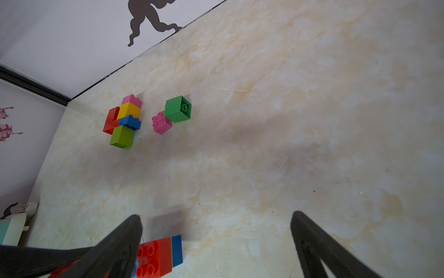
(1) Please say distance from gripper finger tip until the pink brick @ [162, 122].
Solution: 9.6 inches
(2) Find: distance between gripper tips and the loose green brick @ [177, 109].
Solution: 8.6 inches
